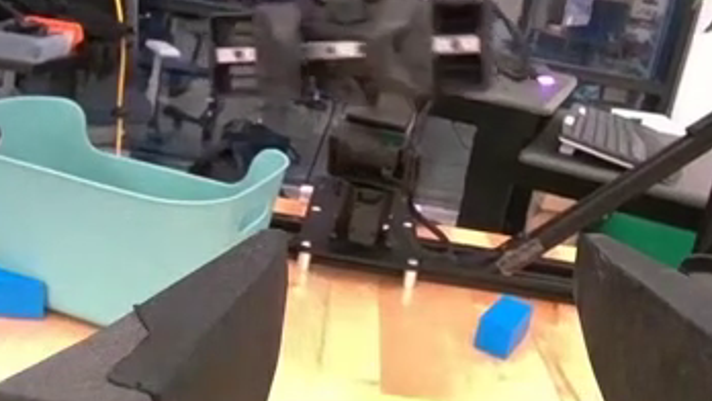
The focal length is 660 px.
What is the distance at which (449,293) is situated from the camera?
66.2cm

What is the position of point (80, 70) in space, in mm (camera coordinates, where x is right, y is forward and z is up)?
(-891, 2131, 422)

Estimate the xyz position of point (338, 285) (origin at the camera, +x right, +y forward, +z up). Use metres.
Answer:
(-0.016, 0.637, -0.079)

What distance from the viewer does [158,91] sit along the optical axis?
3.252 m

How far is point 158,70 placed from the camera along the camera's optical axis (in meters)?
3.142

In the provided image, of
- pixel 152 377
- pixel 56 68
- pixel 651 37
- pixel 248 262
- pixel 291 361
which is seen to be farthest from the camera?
pixel 651 37

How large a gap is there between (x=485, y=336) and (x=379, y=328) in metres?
0.090

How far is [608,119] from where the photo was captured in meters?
1.243

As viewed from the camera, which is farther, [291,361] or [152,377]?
[291,361]

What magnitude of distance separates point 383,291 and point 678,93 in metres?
3.148

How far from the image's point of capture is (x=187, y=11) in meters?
3.319

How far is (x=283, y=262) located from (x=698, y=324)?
0.058m

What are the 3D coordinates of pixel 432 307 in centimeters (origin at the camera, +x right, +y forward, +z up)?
(7.2, 62.7, -9.9)

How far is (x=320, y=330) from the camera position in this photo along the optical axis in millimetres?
554

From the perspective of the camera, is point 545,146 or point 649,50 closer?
point 545,146

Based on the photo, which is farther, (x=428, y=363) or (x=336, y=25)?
(x=428, y=363)

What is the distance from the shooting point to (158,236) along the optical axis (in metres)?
0.455

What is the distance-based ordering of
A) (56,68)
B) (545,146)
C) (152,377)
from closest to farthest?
1. (152,377)
2. (545,146)
3. (56,68)

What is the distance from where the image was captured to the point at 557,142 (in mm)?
1061

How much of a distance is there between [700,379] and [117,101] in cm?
251.0

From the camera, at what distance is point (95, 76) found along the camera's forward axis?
229.1 cm

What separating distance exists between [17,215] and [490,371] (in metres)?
0.375
